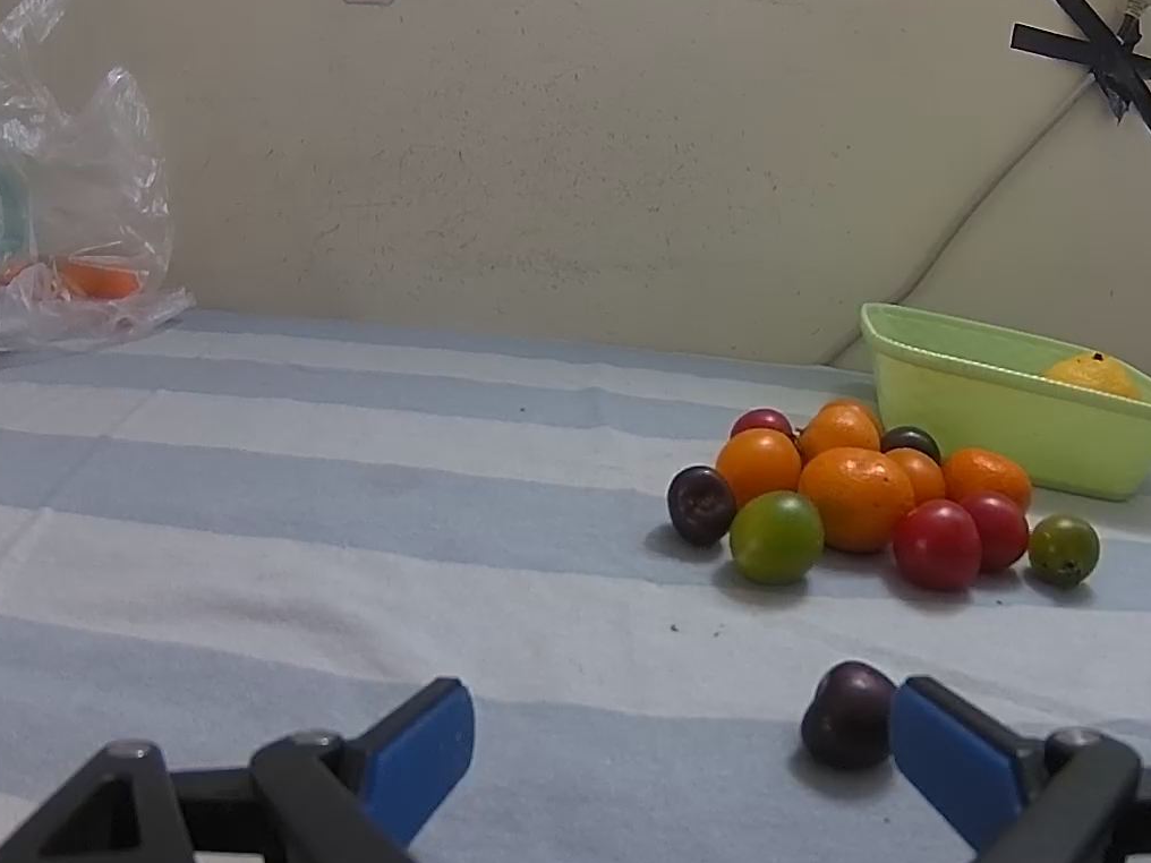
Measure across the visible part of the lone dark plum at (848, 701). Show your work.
True size: about 2.7 cm
Endpoints: (841, 773), (853, 660)
Size in pixels = sqrt((853 - 841)^2 + (773 - 660)^2) = 114 px
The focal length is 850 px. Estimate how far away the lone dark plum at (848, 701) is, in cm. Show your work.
Distance from the camera = focal length * true size / size in pixels = 850 * 2.7 / 114 = 20.1 cm
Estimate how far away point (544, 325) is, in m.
0.522
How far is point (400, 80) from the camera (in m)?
0.441
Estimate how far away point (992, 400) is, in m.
0.358
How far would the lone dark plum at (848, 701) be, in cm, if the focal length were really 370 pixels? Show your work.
Distance from the camera = focal length * true size / size in pixels = 370 * 2.7 / 114 = 8.8 cm
